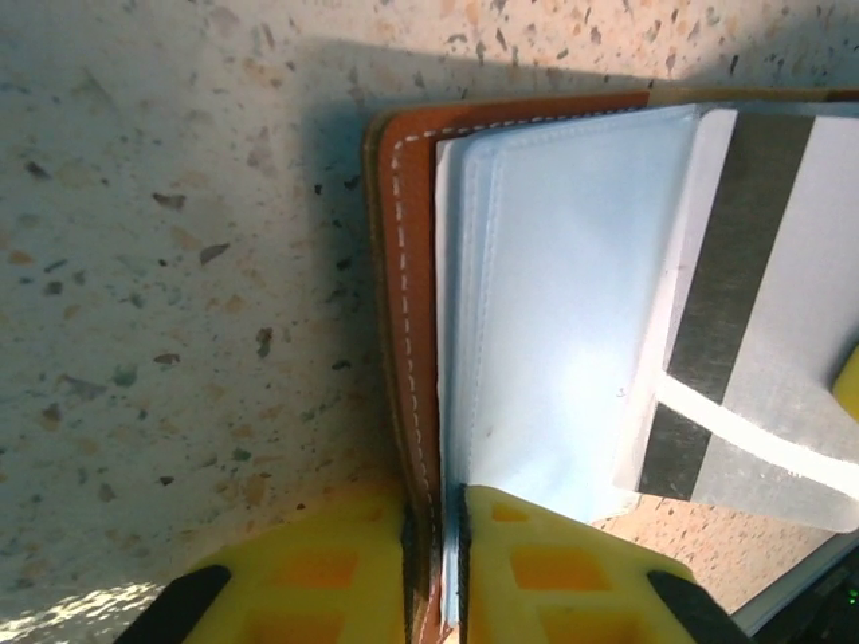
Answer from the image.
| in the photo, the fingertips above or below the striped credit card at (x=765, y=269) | below |
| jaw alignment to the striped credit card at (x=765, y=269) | 6.3 cm to the right, then 3.7 cm up |
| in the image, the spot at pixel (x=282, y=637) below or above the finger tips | below |
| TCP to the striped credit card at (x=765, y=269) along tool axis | 2.7 cm |
